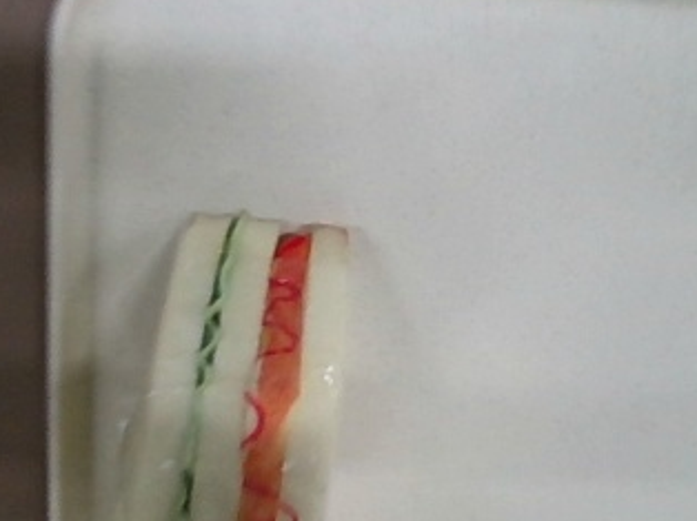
<question>Locate the sandwich and estimate the distance from the camera (centimetres).</question>
<answer>(218, 502), 20.7 cm</answer>
<question>What is the true 3D distance from point (74, 479) to point (567, 162)?</question>
<answer>roughly 18.6 cm</answer>
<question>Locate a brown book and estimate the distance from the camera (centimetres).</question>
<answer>not found</answer>
<question>how far away is point (553, 69) from the camera in this shot</question>
<answer>roughly 25.8 cm</answer>
